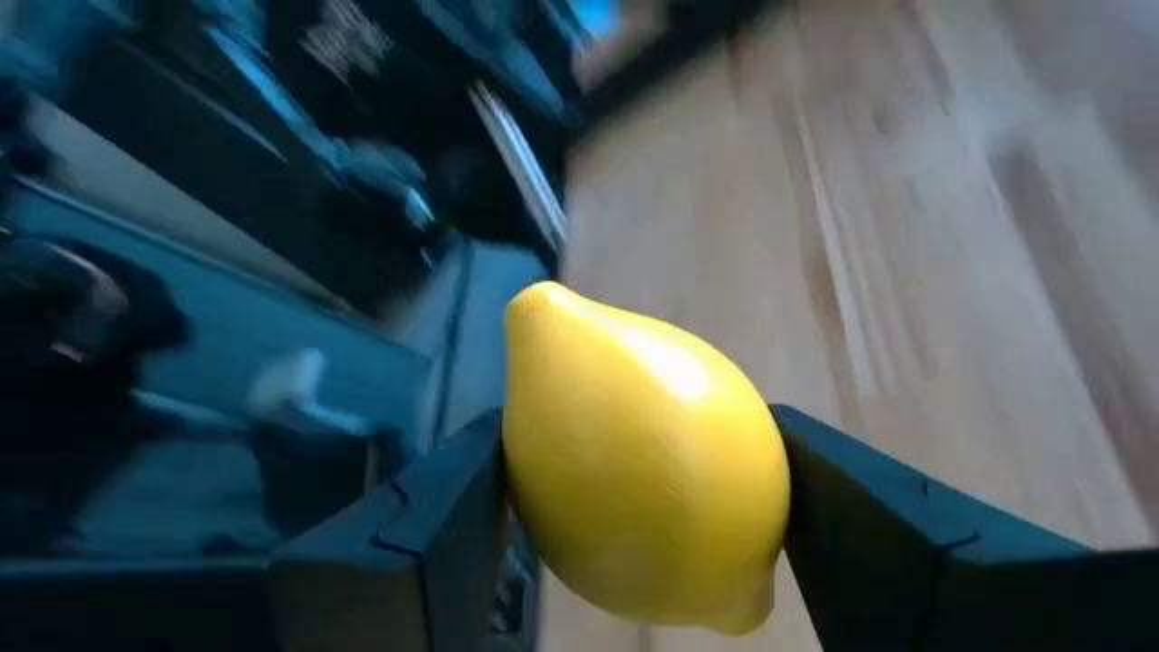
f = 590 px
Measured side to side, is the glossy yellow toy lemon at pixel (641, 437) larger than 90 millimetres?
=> No.
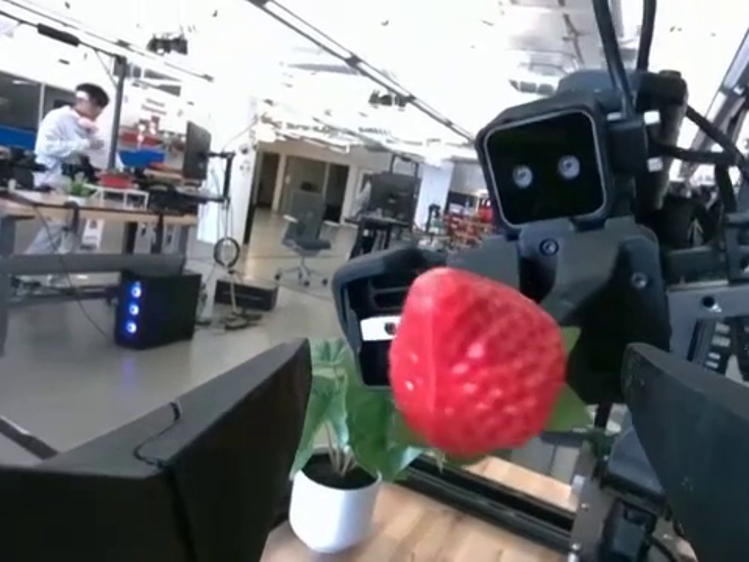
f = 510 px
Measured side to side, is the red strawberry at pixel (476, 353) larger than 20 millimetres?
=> Yes.
